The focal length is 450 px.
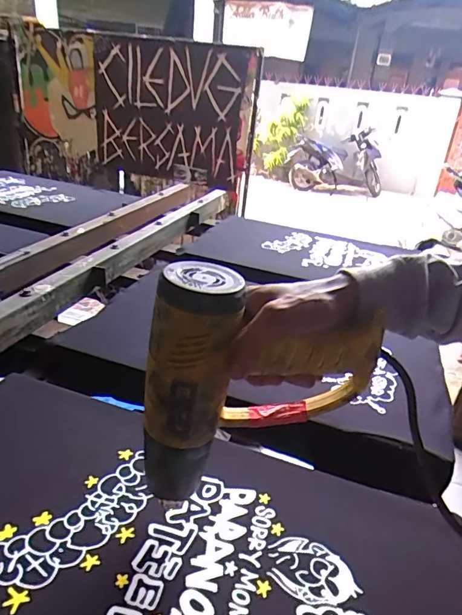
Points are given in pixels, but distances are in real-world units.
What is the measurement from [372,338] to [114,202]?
1190 mm

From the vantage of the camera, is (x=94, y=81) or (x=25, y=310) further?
(x=94, y=81)

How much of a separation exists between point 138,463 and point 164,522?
84 mm

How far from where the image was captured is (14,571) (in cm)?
40.0

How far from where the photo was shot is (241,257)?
1144mm

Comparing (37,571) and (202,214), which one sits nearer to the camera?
(37,571)

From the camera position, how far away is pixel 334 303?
35.8 cm

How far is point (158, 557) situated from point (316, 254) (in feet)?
2.873

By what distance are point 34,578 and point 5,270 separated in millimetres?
623

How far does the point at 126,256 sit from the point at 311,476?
2.118ft

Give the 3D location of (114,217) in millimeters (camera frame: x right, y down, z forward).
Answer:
(-305, -237, 1174)

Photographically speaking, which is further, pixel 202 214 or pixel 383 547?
pixel 202 214

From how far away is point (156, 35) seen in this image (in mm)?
2080

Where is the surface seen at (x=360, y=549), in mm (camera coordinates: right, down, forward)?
(138, 258, 476)

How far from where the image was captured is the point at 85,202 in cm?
135.8

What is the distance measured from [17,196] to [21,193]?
1.8 centimetres

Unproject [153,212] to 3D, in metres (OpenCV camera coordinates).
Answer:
(-0.229, -0.281, 1.321)

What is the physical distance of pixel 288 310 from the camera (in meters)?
0.351

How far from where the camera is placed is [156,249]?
44.33 inches

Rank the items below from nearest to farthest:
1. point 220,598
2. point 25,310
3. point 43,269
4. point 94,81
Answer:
point 220,598
point 25,310
point 43,269
point 94,81

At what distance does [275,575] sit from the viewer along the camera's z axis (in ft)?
1.379

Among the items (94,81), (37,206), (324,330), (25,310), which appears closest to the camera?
(324,330)

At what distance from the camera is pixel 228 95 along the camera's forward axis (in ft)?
7.943
